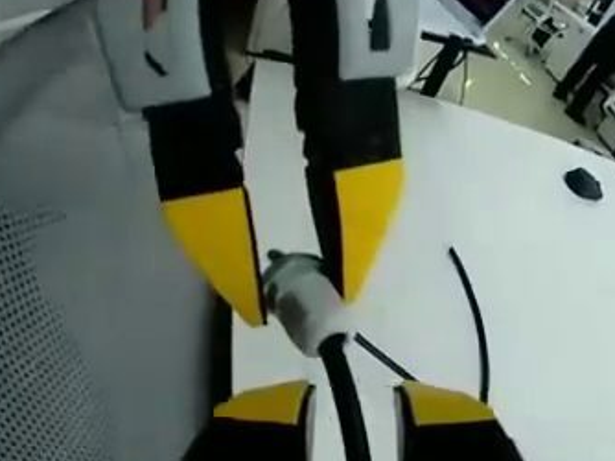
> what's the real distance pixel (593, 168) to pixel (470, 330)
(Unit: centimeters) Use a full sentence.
The distance of pixel (593, 168) from pixel (470, 330) is about 62.0 centimetres.
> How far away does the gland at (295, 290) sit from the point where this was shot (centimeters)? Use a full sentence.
The gland at (295, 290) appears at a camera distance of 11.3 centimetres.
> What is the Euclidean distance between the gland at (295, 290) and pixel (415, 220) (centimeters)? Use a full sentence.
distance from the gland at (295, 290) to pixel (415, 220) is roughly 34.6 centimetres
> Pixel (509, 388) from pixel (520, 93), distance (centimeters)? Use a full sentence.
Going straight from pixel (509, 388) to pixel (520, 93) covers 316.6 centimetres.
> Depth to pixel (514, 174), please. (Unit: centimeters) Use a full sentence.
Pixel (514, 174) sits 55.6 centimetres from the camera.
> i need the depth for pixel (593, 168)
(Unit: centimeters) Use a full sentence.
The distance from the camera to pixel (593, 168) is 68.7 centimetres.
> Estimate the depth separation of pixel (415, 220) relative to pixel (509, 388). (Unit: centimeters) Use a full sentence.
Along the optical axis, pixel (415, 220) is offset behind pixel (509, 388) by 10.5 centimetres.
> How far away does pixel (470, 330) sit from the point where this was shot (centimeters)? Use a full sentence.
Pixel (470, 330) has a depth from the camera of 36.1 centimetres.
